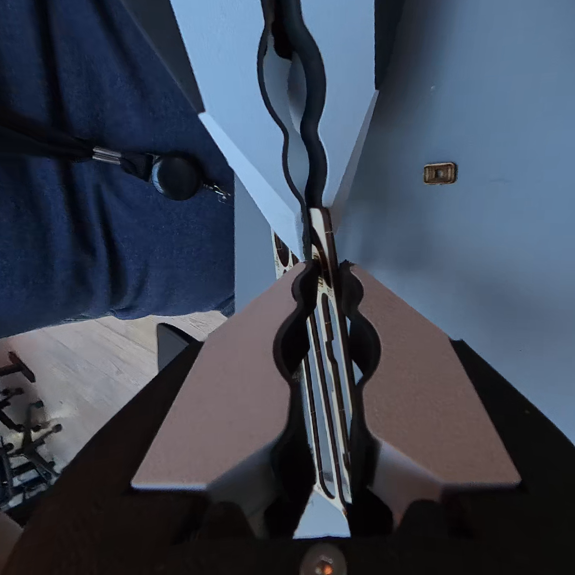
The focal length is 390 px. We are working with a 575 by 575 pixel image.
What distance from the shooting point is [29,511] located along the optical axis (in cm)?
196.5

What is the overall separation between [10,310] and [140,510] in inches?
11.22

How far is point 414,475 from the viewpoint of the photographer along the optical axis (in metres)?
0.06

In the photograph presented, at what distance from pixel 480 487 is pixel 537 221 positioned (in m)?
0.11

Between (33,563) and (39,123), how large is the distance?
261mm

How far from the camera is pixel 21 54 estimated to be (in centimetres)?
24.6

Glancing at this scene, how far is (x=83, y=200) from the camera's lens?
28.5 cm

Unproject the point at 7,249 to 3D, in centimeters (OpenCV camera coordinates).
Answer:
(-17.3, -2.3, 27.0)

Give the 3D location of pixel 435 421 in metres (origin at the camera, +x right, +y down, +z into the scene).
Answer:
(0.029, 0.026, 0.071)

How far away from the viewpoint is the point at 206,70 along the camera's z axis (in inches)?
4.81

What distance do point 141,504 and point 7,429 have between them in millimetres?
4303

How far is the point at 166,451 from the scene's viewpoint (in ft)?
0.23

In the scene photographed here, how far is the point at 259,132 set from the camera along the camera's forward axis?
131 mm

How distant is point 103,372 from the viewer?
2329 millimetres

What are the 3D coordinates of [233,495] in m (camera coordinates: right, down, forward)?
(-0.008, 0.035, 0.066)

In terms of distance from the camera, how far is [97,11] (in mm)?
258
